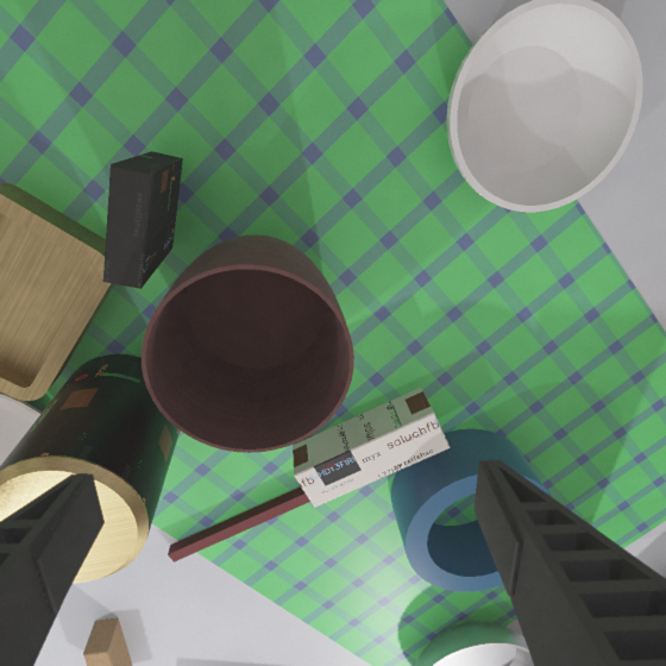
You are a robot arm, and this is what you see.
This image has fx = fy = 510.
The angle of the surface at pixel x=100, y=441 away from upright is 0 degrees.
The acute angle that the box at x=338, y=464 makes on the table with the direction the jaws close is 24 degrees.
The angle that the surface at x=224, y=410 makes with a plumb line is 2 degrees.
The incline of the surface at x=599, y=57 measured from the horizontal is 53 degrees.
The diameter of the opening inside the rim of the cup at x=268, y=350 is 93mm.
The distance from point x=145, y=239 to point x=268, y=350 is 120mm.
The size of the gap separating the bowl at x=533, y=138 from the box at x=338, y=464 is 128mm.
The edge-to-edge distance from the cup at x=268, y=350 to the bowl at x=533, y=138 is 89mm.
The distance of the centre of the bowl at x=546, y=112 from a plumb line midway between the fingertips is 160mm.
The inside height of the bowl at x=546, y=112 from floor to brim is 25mm.
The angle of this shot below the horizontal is 66 degrees.
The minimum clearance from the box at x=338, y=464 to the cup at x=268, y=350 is 56mm.
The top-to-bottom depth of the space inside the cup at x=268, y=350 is 78mm.
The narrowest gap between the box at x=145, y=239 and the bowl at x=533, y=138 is 137mm.
